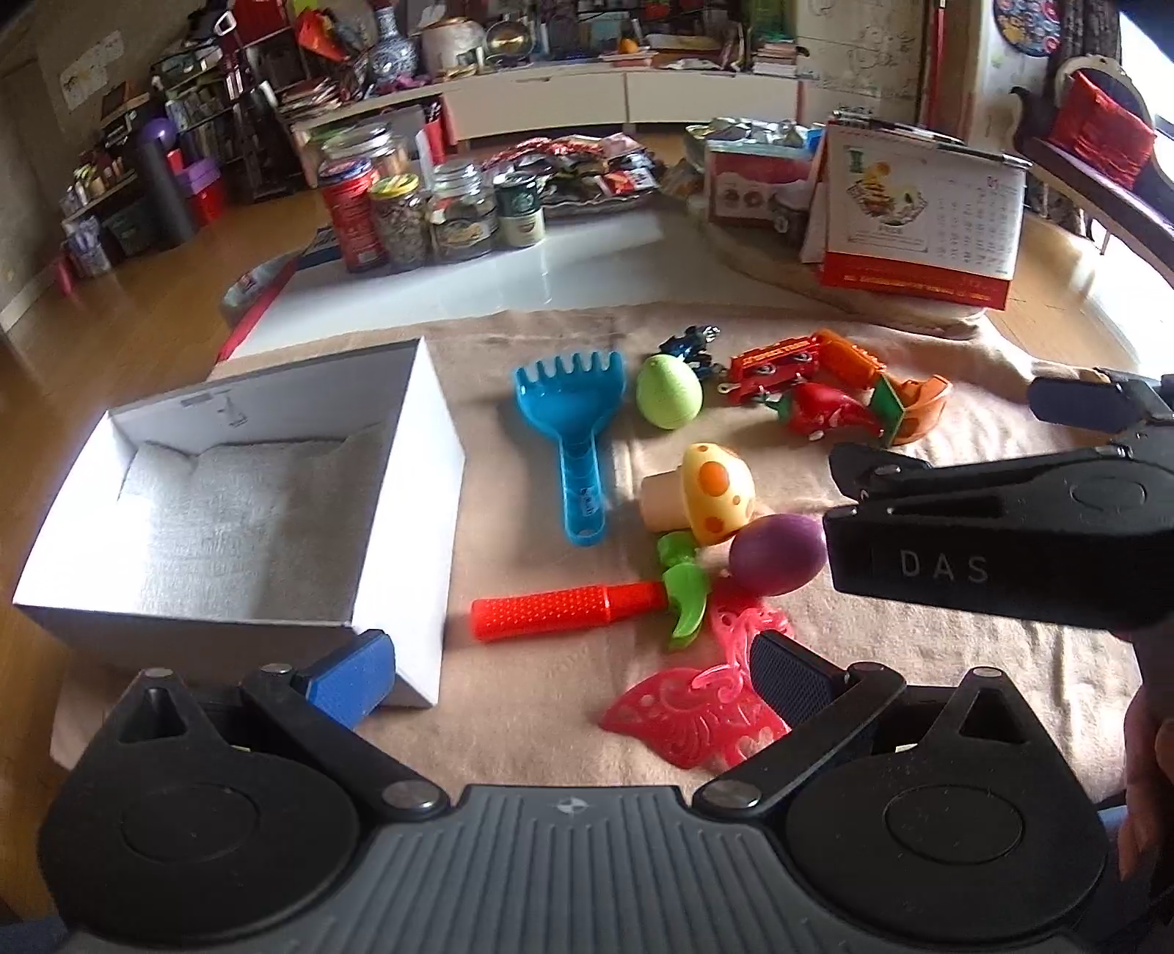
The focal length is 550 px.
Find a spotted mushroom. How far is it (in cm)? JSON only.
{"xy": [706, 498], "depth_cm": 32.2}
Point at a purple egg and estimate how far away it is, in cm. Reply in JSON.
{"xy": [780, 551], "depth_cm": 29.3}
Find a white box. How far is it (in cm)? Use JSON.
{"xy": [271, 528], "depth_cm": 36.8}
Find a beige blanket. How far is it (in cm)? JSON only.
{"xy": [519, 707], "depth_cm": 30.4}
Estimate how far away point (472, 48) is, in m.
1.953
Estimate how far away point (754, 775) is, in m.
0.063
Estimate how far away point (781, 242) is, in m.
0.539
